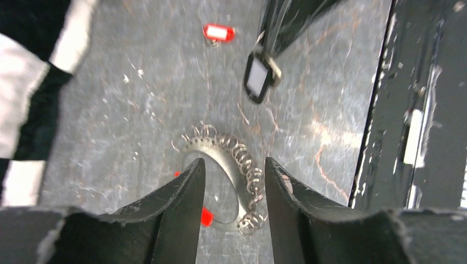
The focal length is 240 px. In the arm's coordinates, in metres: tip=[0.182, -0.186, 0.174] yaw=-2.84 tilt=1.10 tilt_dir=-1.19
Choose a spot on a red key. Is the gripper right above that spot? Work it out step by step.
Red key: pixel (219, 33)
Where the gripper would land: (254, 173)
Offset right in the picture ~ -0.046 m
Offset up in the picture ~ 0.206 m
Picture right, in the arm's axes = (cos(yaw), sin(yaw)) = (cos(-2.84), sin(-2.84)) = (-0.955, -0.297)
Picture up, in the arm's axes = (-sin(yaw), cos(yaw)) = (0.297, -0.955)
Move = offset right * picture right + offset up * picture up = -0.046 * (-0.955, -0.297) + 0.206 * (0.297, -0.955) = (0.105, -0.183) m
Goal = tip + move = (0.182, -0.186) + (0.105, -0.183) = (0.287, -0.369) m
Length of the move = sqrt(0.105**2 + (-0.183)**2) = 0.211 m
Lined up (within 0.02 m)? 0.211 >= 0.02, so no
